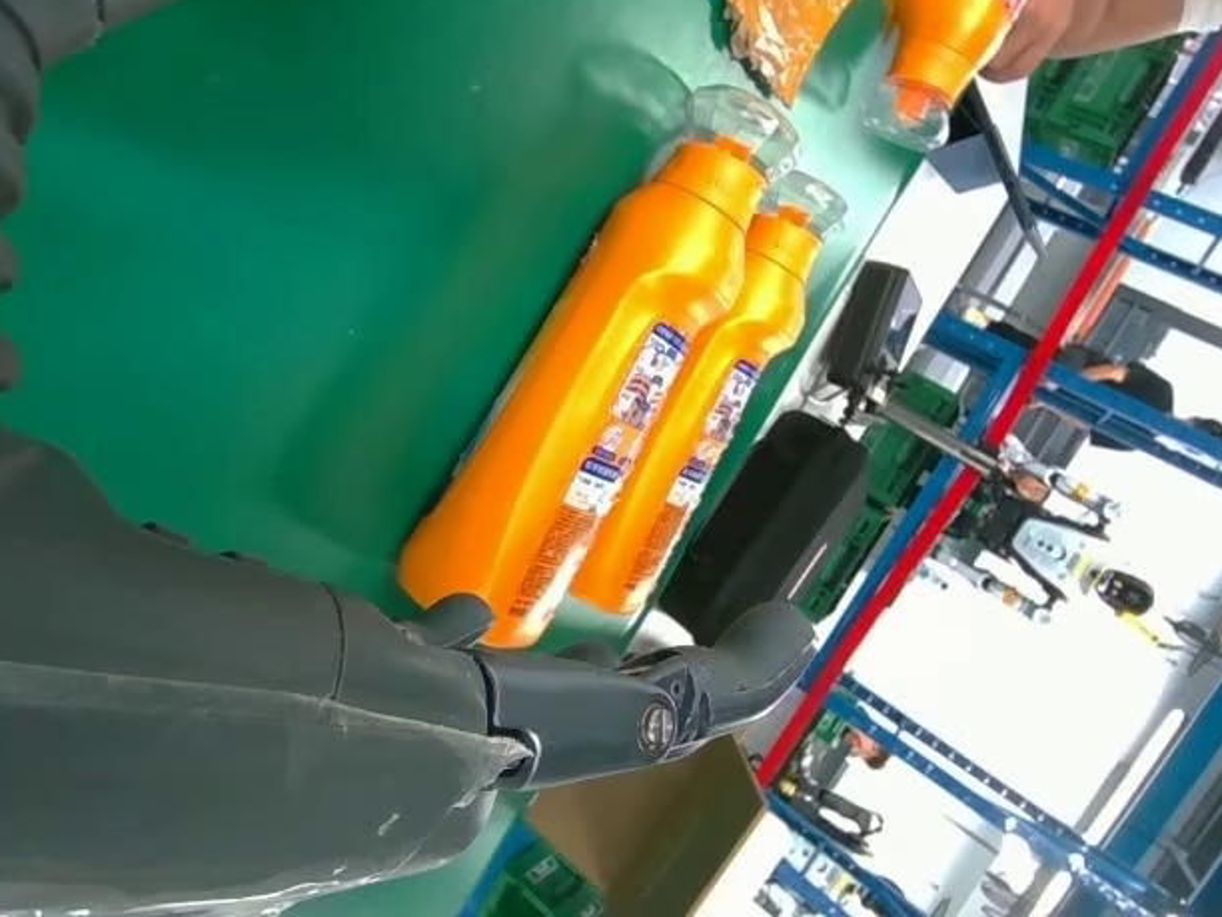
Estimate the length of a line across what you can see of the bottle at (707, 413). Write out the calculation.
Real size ≈ 29.2 cm
Edge pixels: (610, 610), (822, 184)
Size in pixels = √((822 − 610)² + (610 − 184)²) = 476 px
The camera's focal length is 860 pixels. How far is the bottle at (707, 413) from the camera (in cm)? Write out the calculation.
Distance = focal length × real size / size in pixels = 860 × 29.2 / 476 = 52.8 cm
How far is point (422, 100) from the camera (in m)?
0.30
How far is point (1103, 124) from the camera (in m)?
2.31
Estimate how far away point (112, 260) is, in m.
0.25
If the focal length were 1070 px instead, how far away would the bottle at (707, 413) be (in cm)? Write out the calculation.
Distance = focal length × real size / size in pixels = 1070 × 29.2 / 476 = 65.6 cm
